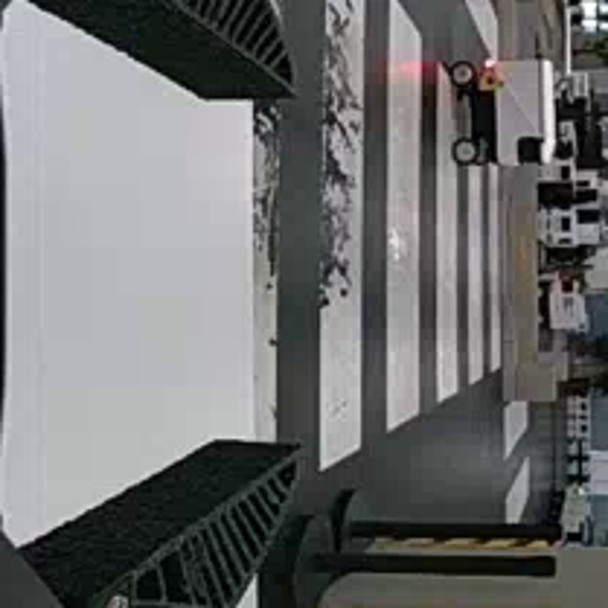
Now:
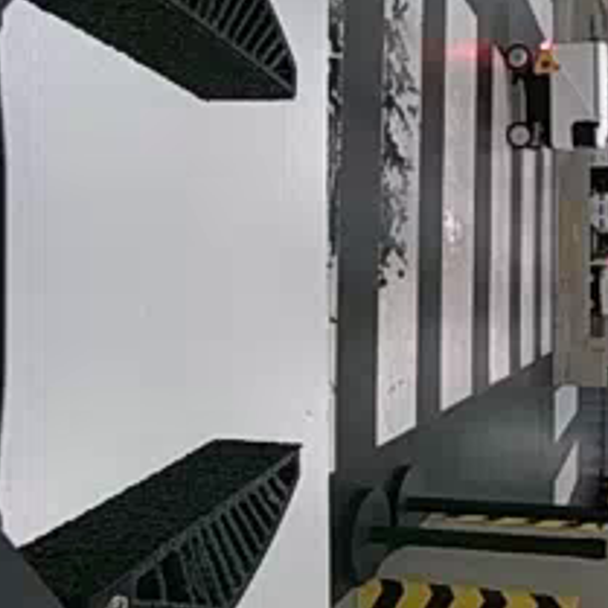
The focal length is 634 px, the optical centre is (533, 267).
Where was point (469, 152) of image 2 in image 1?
[414, 169]
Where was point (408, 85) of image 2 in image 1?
[350, 102]
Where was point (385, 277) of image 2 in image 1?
[327, 297]
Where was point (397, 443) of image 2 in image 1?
[341, 466]
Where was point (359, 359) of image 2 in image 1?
[300, 381]
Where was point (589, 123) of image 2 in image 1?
[534, 139]
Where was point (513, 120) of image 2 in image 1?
[458, 136]
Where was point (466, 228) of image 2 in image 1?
[412, 245]
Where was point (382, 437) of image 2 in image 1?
[325, 461]
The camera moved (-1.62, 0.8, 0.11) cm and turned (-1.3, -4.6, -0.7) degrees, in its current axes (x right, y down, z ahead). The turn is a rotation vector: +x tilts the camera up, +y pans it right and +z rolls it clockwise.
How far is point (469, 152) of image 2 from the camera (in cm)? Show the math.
Same point in image 1: (414, 169)
Lens distortion: small
Corrected for the turn = (414, 169) rotated by (1.3, 4.6, 0.7) degrees = (467, 154)
Disparity in x = 467 - 469 = -2 px, too small to triangulate
Estimated depth ≈ 362.1 cm
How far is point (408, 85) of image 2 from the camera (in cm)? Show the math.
Same point in image 1: (350, 102)
Lens distortion: small
Corrected for the turn = (350, 102) rotated by (1.3, 4.6, 0.7) degrees = (405, 88)
Disparity in x = 405 - 408 = -3 px, too small to triangulate
Estimated depth ≈ 273.5 cm
